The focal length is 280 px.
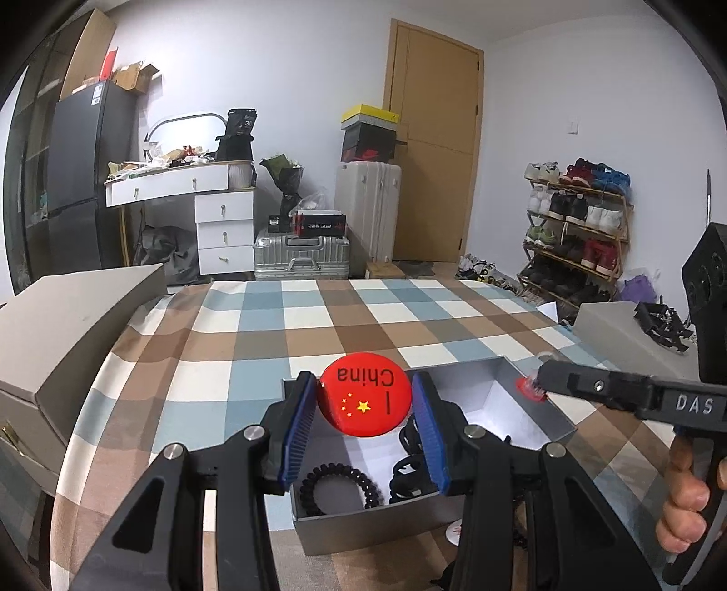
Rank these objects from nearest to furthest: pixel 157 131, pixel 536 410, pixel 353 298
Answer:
1. pixel 536 410
2. pixel 353 298
3. pixel 157 131

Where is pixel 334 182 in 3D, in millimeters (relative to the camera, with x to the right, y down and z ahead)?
(-205, -898, 1802)

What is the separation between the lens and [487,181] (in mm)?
2004

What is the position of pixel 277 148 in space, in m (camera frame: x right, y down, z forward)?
(-0.578, -1.089, 1.587)

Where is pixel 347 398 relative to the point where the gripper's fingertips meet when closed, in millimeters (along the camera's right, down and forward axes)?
(-7, 3, -16)

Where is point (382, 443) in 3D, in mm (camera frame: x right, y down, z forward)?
(15, 104, 202)

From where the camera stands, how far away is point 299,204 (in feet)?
4.965

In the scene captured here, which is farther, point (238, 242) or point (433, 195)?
point (433, 195)

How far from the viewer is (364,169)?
1.397 meters

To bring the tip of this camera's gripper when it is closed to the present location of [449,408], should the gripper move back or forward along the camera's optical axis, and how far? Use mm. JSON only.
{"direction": "back", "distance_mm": 40}

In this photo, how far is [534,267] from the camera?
4.992ft

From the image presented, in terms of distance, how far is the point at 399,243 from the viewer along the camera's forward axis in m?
2.200

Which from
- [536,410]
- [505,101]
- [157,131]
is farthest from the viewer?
[505,101]

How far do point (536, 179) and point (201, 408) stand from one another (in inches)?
71.41

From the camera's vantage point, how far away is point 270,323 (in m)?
0.360

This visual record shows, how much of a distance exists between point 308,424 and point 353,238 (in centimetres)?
152.5

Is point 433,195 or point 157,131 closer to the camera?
point 157,131

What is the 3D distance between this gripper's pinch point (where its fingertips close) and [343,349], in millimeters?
195

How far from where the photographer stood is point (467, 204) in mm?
2225

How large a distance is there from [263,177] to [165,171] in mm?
695

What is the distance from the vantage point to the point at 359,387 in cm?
11.7

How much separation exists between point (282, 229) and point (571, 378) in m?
1.411

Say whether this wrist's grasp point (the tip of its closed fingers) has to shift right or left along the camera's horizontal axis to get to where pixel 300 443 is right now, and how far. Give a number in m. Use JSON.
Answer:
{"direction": "left", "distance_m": 0.021}

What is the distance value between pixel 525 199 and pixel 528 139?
0.474 metres

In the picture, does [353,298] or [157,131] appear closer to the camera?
[353,298]

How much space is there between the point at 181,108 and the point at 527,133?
97.17 inches

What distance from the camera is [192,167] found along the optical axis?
1128 mm
